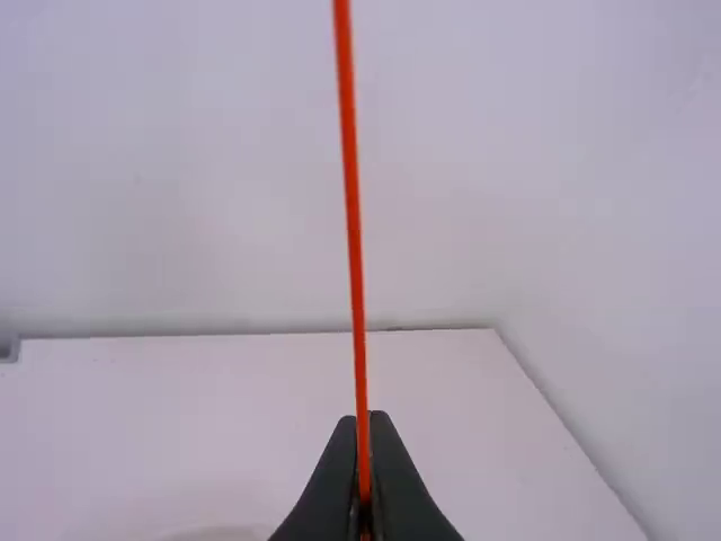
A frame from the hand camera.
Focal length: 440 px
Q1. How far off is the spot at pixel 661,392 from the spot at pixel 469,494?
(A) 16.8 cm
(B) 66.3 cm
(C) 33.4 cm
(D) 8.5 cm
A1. (C) 33.4 cm

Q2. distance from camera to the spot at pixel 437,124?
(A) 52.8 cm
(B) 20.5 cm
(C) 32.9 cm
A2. (A) 52.8 cm

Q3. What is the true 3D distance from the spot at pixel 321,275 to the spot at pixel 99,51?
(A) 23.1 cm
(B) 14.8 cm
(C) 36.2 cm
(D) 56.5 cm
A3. (C) 36.2 cm

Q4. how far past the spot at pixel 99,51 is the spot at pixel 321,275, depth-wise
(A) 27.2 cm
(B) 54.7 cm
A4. (A) 27.2 cm

